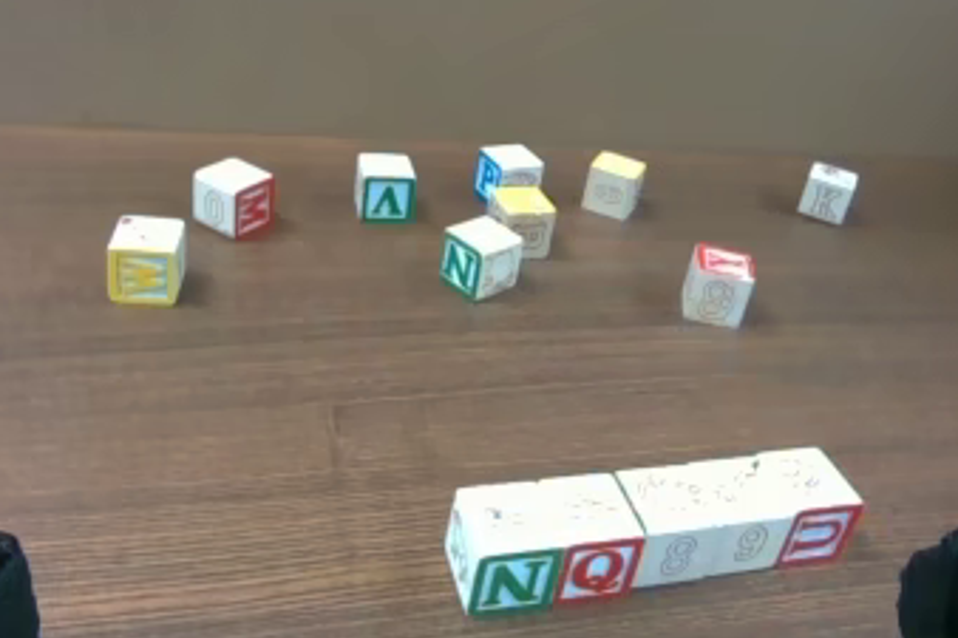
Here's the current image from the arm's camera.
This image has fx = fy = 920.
<question>Determine whether the pale wooden cube at pixel (525, 214) is within 0.84 m of the end-effector fingertips.</question>
<answer>Yes</answer>
<question>Is the separation between the plain-faced cube at pixel (236, 185) and the tool tip below 0.3 m?</question>
<answer>No</answer>
